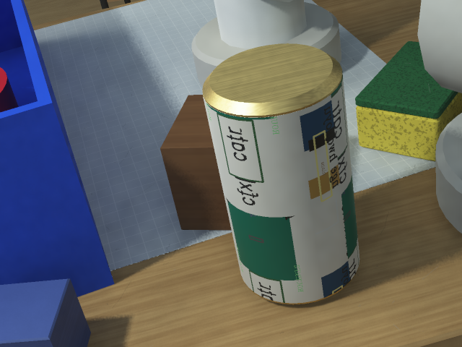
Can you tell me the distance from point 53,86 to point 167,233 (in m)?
0.261

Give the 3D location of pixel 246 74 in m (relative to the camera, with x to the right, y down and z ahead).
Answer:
(0.007, -0.046, 0.349)

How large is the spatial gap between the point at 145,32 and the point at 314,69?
415 mm

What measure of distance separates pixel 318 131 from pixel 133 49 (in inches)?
15.75

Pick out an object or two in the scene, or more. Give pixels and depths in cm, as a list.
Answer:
- can (286, 170): 33.9 cm

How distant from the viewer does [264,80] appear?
0.341 m

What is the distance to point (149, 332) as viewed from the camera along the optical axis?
394 millimetres

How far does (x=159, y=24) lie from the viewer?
73.8 centimetres

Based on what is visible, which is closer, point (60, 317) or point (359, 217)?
point (60, 317)

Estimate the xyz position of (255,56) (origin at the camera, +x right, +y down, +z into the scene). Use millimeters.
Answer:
(12, -57, 364)

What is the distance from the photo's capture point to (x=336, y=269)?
0.380m

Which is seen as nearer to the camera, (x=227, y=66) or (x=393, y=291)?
(x=227, y=66)

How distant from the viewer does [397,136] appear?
0.479 m

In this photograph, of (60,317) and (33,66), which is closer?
(60,317)

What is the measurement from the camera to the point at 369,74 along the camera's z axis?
0.583 meters

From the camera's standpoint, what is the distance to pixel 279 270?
1.230 ft

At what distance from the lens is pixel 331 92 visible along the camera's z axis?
0.331 meters

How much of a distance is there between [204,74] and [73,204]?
0.737ft
